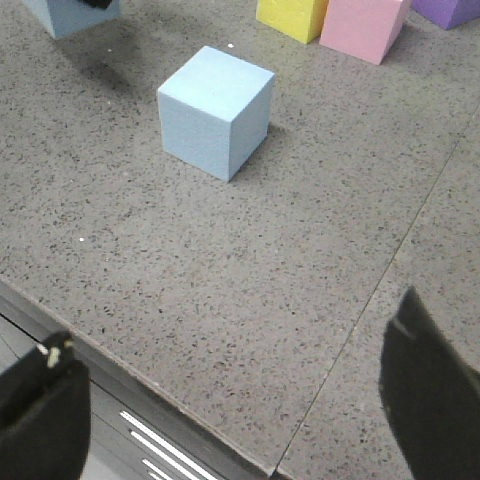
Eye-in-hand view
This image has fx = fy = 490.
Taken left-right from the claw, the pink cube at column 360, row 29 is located 12 centimeters right.
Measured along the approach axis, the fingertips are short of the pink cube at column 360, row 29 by 37 centimeters.
